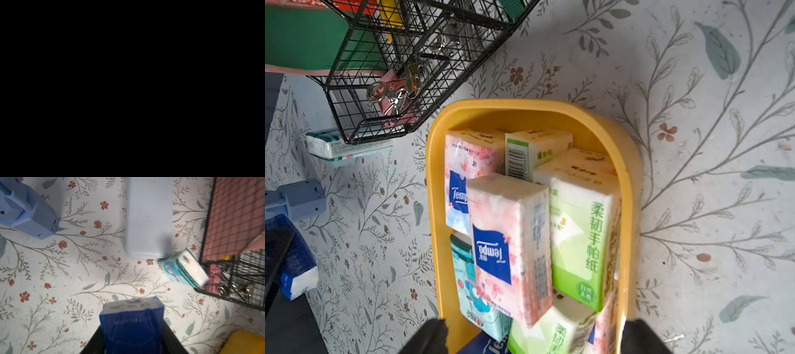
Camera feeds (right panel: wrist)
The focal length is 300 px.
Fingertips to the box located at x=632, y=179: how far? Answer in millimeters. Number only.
86
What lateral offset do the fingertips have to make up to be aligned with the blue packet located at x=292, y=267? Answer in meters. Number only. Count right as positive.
-0.252
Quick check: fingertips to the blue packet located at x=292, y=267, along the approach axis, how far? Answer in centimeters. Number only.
16.4
